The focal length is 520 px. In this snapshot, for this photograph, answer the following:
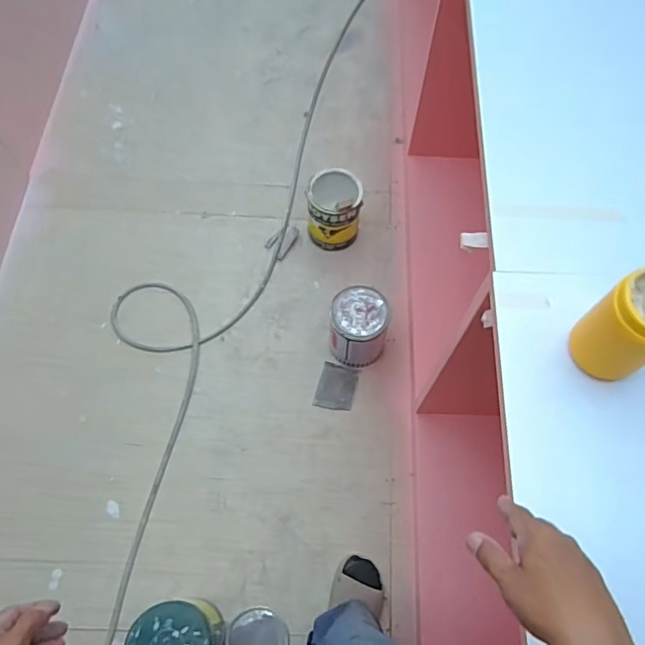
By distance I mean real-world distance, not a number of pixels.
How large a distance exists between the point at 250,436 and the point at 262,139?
1.047 meters

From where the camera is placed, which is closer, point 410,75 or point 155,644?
point 155,644

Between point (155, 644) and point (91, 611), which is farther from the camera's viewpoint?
point (91, 611)

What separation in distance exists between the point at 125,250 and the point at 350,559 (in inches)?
44.58

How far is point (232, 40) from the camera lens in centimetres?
204.0

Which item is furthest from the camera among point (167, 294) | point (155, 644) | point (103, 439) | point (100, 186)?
point (100, 186)

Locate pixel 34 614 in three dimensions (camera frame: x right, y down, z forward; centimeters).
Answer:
(-31.1, 31.7, 56.3)

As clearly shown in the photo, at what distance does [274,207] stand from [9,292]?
832mm

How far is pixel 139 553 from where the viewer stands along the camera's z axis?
1307 millimetres

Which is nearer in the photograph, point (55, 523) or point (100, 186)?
point (55, 523)

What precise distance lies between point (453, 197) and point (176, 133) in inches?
39.42

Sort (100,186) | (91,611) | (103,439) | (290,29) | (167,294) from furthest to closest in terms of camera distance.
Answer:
(290,29) > (100,186) > (167,294) > (103,439) > (91,611)

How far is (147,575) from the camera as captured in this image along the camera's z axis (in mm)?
1283

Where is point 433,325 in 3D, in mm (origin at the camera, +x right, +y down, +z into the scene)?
(323, 11, 1478)

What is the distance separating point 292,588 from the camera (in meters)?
1.279

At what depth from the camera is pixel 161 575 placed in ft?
4.213

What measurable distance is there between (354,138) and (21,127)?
1091 millimetres

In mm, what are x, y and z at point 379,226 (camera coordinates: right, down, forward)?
(189, -311, 1694)

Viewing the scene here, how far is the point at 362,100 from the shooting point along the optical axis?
1.935 meters

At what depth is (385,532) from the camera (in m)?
1.304

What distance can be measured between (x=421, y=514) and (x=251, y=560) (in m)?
0.450

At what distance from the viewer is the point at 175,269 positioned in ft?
5.400

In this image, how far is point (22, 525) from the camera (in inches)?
52.42
